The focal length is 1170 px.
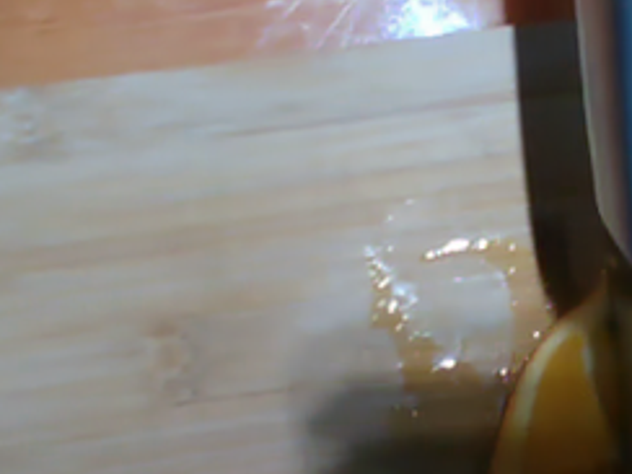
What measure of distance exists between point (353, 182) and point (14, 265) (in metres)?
0.076

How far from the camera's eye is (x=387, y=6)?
276mm

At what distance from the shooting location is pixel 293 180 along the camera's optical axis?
261mm

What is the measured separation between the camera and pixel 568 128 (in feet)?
0.845

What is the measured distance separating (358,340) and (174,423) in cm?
4.4

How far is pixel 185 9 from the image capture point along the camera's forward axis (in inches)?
11.00

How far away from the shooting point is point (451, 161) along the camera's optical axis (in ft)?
0.849

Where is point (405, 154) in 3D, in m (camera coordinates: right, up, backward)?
(0.020, 0.018, -0.259)

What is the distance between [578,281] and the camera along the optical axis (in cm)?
25.7

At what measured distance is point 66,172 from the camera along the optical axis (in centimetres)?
26.4

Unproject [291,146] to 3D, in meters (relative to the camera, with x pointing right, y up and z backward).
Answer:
(-0.005, 0.020, -0.261)

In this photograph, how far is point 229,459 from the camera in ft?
0.853

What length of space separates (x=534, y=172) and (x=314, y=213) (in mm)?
50

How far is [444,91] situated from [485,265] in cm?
4.0

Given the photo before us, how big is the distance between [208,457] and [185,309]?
0.033 metres

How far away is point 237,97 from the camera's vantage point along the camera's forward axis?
0.262 meters

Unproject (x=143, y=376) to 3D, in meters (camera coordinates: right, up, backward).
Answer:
(-0.037, -0.031, -0.262)

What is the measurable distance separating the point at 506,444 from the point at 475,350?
2.3 cm
